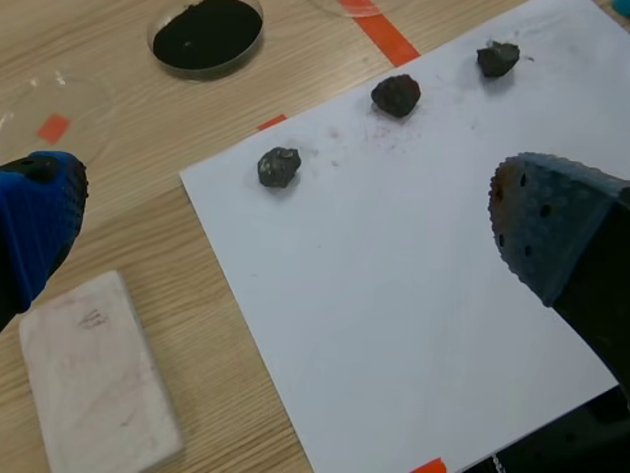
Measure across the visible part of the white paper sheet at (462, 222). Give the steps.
Actual span ~ 17.7 cm
Opposite edges: (410, 115), (557, 416)
Span in the image = sqrt((557 - 410)**2 + (416 - 115)**2) = 335 px
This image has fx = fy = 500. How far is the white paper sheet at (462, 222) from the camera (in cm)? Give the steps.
Distance from the camera = focal length * actual span / span in the image = 500 * 17.7 / 335 = 26.4 cm
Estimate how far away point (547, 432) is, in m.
0.223
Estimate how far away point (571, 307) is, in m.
0.088
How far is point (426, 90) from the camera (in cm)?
32.5
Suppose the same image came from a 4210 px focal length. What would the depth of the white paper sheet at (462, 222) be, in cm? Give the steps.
Distance from the camera = focal length * actual span / span in the image = 4210 * 17.7 / 335 = 222.4 cm
